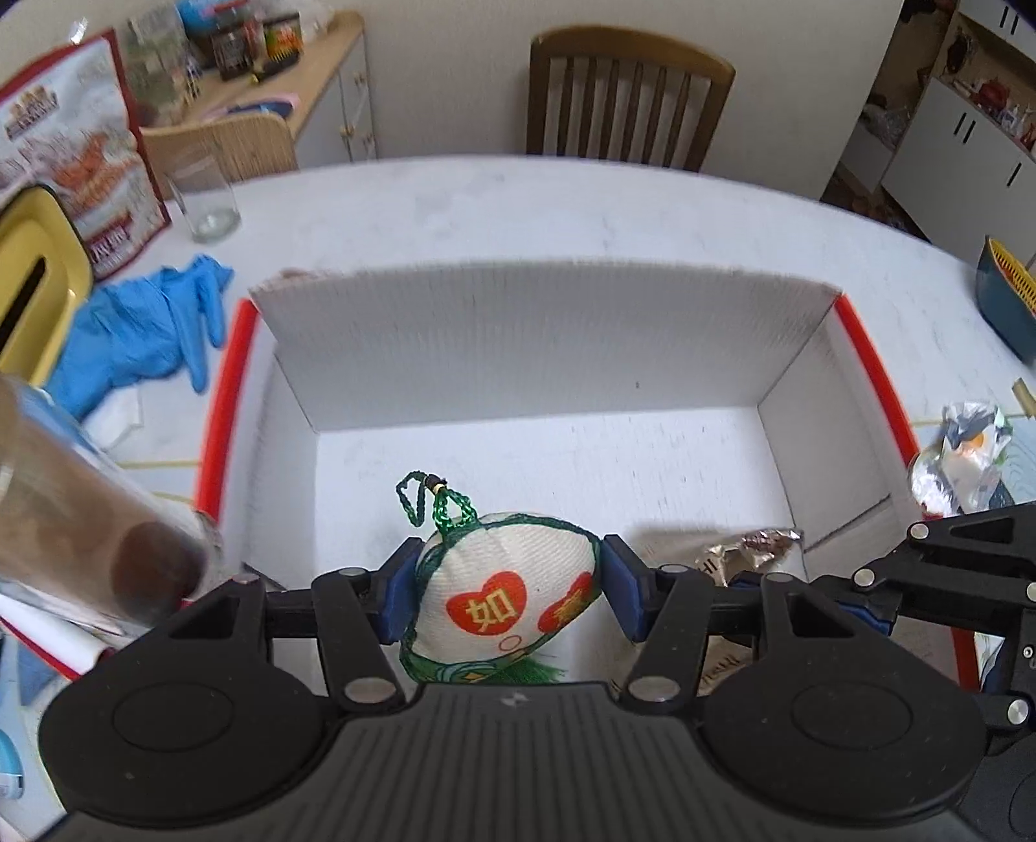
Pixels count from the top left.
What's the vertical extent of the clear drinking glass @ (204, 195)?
3.2 inches
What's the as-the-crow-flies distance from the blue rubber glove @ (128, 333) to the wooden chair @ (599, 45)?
37.7 inches
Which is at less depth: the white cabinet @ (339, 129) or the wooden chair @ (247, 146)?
the wooden chair
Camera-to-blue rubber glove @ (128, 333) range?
9.8 inches
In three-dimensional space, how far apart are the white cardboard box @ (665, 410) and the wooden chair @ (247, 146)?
18.1 inches
